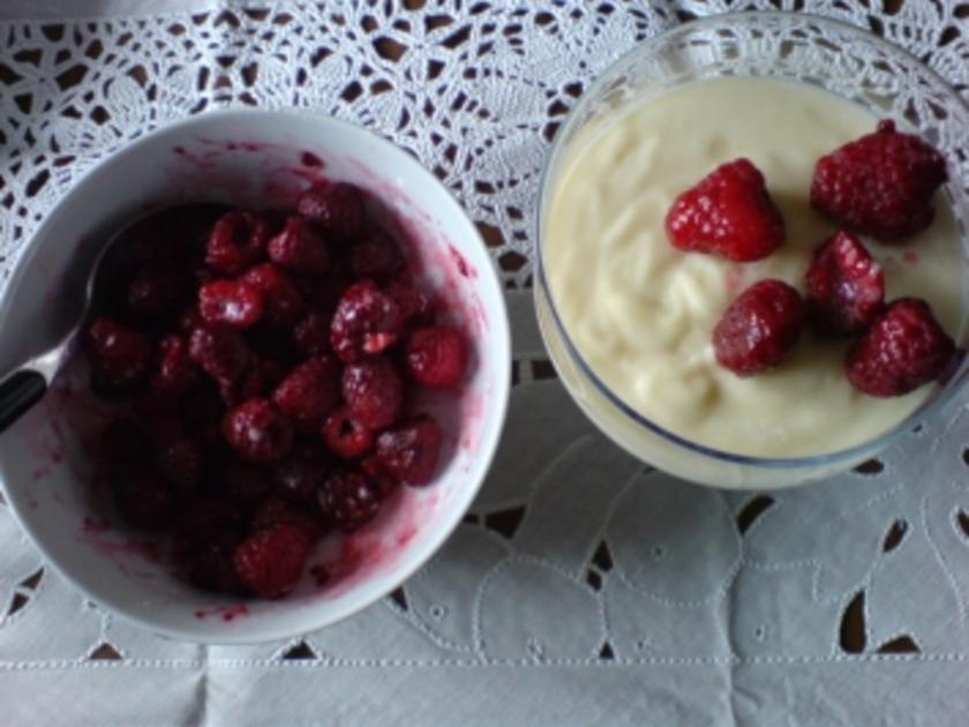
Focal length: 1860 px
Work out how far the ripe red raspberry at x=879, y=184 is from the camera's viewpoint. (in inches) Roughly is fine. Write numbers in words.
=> Thirteen inches.
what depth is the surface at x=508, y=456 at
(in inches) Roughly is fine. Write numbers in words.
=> Fourteen inches.
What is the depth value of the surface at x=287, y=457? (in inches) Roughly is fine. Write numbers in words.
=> Thirteen inches.
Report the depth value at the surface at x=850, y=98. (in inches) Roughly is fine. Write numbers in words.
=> Fourteen inches.
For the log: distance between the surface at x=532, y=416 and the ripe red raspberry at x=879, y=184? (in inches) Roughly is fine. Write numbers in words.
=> Three inches.
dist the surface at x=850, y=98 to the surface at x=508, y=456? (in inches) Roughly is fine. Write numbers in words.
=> Four inches.
